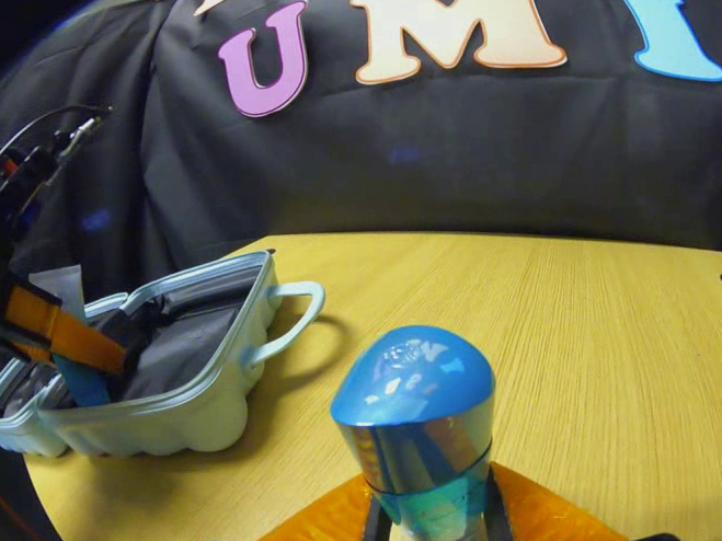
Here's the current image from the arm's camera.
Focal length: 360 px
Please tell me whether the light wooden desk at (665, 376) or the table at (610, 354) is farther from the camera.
The table.

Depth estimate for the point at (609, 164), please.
Approximately 42.4 cm.

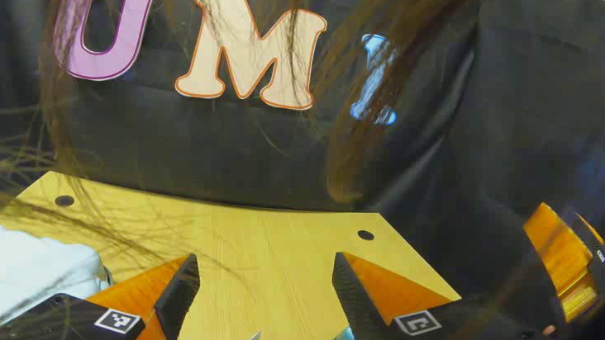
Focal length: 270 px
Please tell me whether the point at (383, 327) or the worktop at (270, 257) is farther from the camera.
The worktop at (270, 257).

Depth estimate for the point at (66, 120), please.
Approximately 48.7 cm.

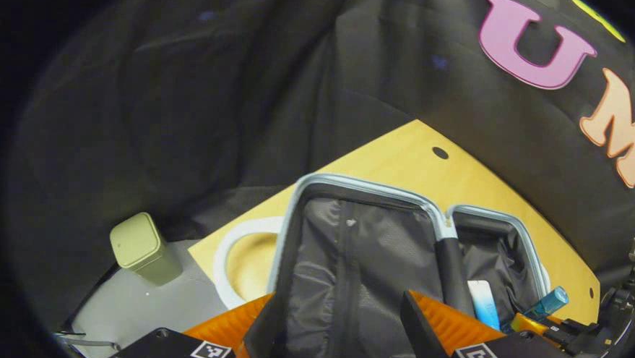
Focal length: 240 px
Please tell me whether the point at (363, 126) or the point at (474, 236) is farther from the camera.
The point at (363, 126).

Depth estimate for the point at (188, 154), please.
Approximately 60.7 cm.

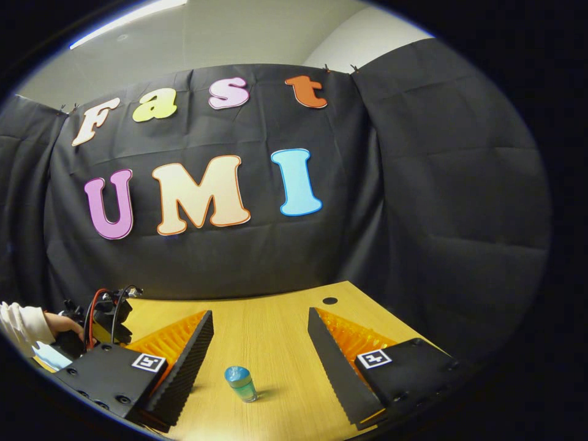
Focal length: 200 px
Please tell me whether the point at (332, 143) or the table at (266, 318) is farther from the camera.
The point at (332, 143).

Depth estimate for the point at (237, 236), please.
Approximately 68.4 cm.

